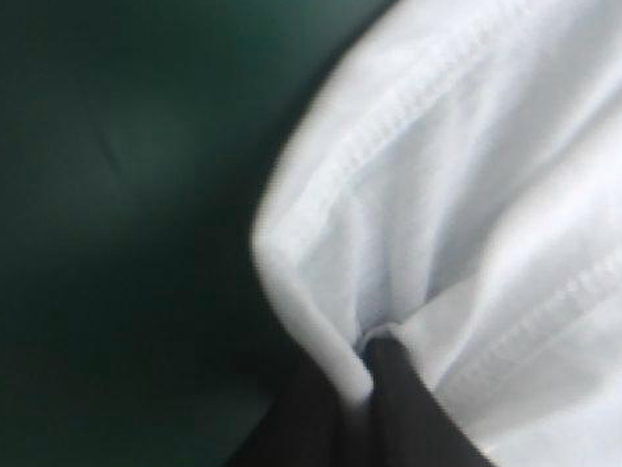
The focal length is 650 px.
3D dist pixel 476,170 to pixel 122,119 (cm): 6
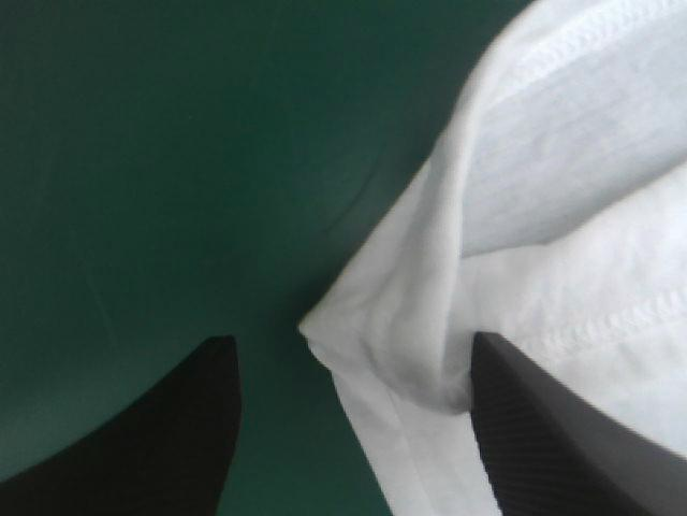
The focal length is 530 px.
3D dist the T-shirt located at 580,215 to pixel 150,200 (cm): 11
